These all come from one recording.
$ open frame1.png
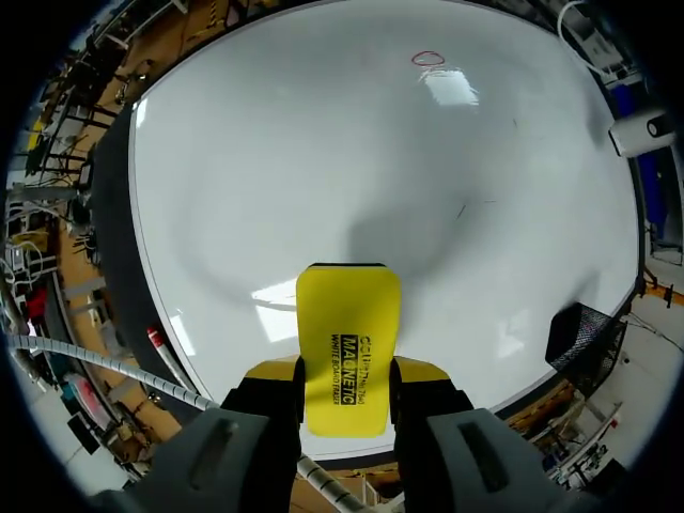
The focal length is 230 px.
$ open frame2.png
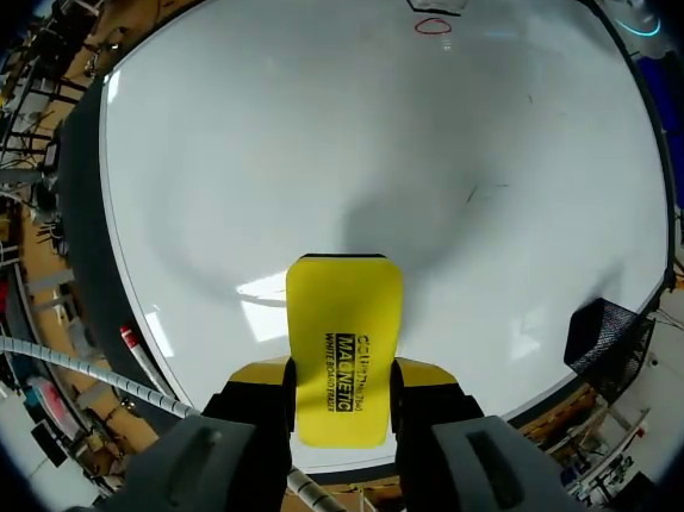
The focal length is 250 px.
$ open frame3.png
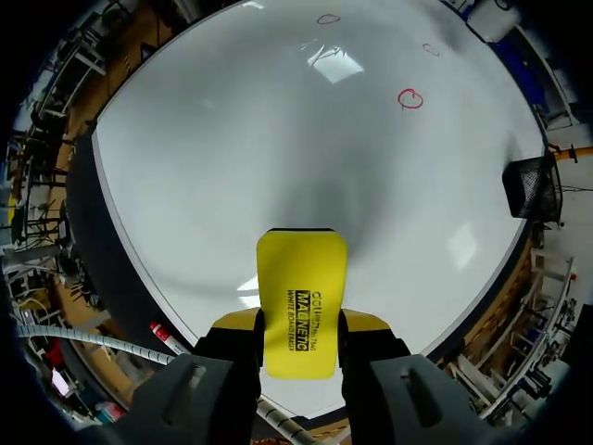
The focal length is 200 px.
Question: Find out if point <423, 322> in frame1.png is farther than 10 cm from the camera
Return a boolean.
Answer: true

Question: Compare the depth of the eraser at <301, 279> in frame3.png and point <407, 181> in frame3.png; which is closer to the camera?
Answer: the eraser at <301, 279> in frame3.png

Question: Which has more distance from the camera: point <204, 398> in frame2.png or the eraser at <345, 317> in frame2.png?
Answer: point <204, 398> in frame2.png

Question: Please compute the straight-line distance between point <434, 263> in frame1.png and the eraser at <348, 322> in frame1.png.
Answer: 11.6 cm

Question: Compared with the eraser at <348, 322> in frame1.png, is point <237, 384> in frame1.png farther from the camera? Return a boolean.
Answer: true

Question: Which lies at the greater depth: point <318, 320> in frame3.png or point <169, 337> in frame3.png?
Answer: point <169, 337> in frame3.png

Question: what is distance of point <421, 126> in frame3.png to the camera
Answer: 15.7 cm

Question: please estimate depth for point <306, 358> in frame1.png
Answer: 9.5 cm

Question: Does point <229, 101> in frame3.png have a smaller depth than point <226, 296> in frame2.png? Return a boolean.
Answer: true

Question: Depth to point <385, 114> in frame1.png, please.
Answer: 16.3 cm

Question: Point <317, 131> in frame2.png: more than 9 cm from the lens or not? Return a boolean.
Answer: true

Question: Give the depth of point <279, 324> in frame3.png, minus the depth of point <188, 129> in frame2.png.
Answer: -7.6 cm

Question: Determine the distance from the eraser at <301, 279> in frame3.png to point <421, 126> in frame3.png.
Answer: 19.3 cm

